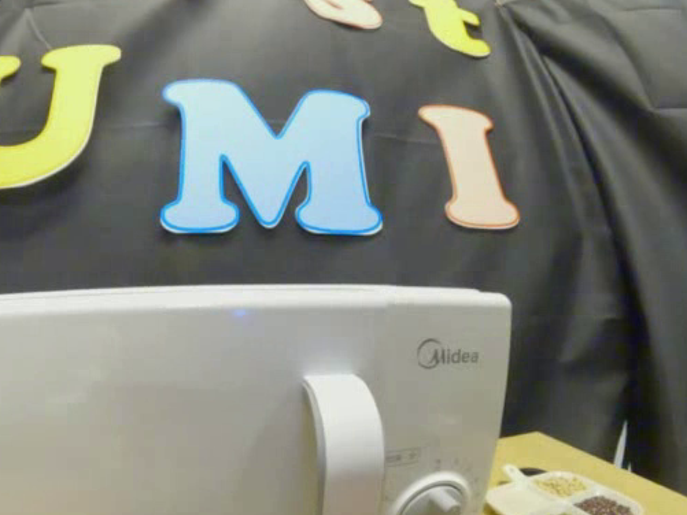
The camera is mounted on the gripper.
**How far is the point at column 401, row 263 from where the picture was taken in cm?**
The scene depth at the point at column 401, row 263 is 74.6 cm.

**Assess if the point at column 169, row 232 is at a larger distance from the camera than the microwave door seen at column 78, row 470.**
yes

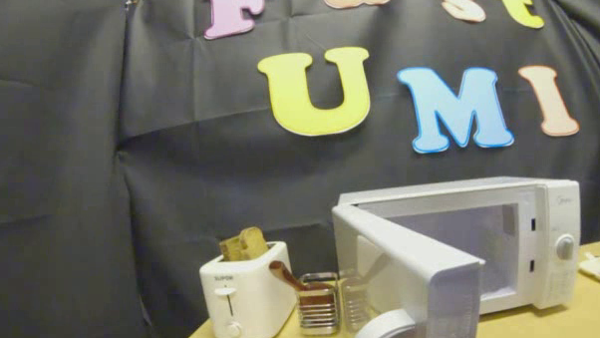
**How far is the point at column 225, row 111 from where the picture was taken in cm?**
The scene depth at the point at column 225, row 111 is 94.6 cm.

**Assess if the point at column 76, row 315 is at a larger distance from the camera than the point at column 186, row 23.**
no

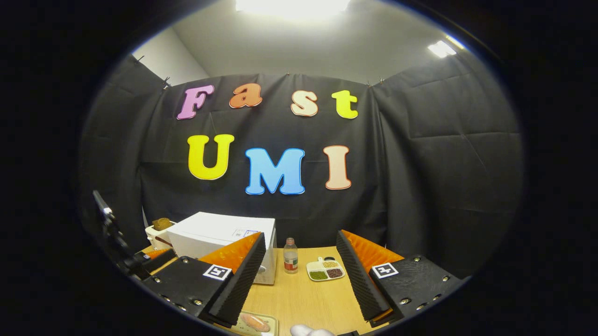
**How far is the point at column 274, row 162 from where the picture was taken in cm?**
The scene depth at the point at column 274, row 162 is 86.6 cm.

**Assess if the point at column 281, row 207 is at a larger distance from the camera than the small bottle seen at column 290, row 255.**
yes

